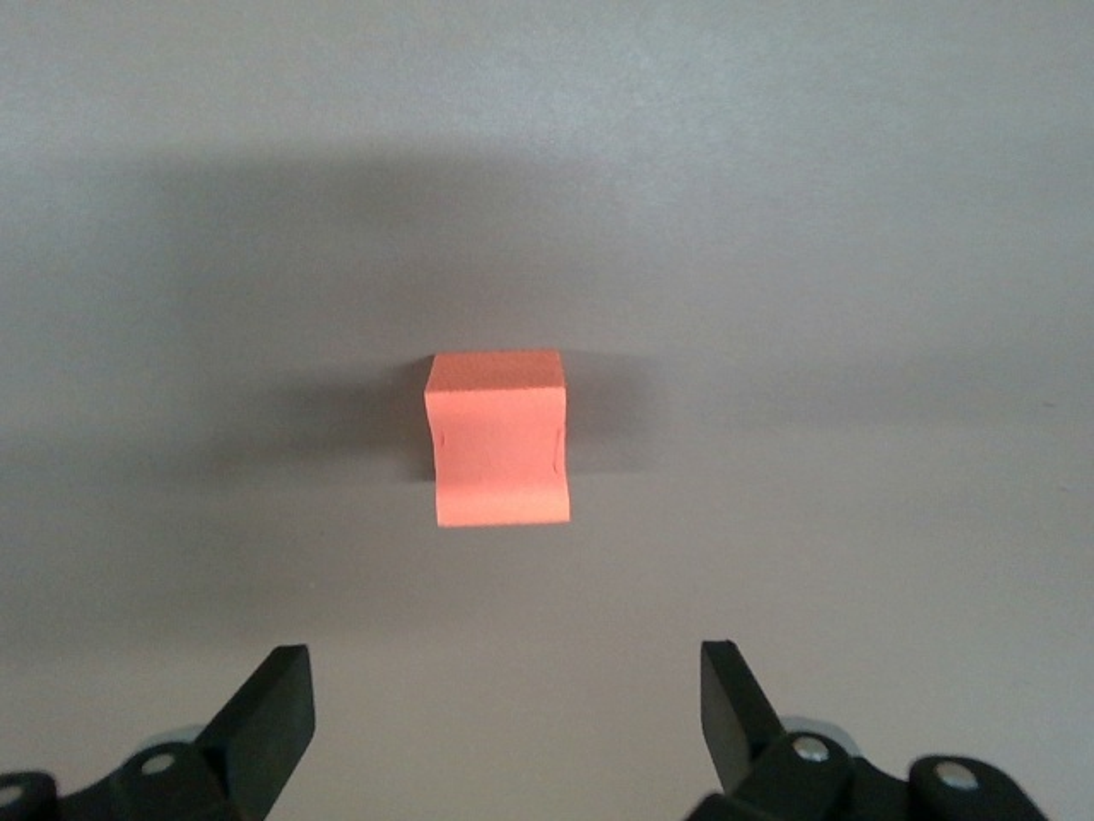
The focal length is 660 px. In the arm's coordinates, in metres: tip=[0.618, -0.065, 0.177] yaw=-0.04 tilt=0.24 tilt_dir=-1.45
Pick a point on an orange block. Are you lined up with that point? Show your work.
Orange block: at (496, 406)
Where the gripper would land: (510, 447)
Gap right in the picture ~ -0.006 m
Gap up in the picture ~ 0.019 m
Picture right, in the arm's axes = (cos(yaw), sin(yaw)) = (cos(-0.04), sin(-0.04)) = (0.999, -0.040)
Picture up, in the arm's axes = (-sin(yaw), cos(yaw)) = (0.040, 0.999)
Move = gap right * picture right + gap up * picture up = -0.006 * (0.999, -0.040) + 0.019 * (0.040, 0.999) = (-0.005, 0.019) m
Target = tip + move = (0.618, -0.065) + (-0.005, 0.019) = (0.613, -0.046) m
Distance to move = sqrt((-0.005)**2 + 0.019**2) = 0.01965 m
Lined up (within 0.02 m)? 0.01965 < 0.02, so yes
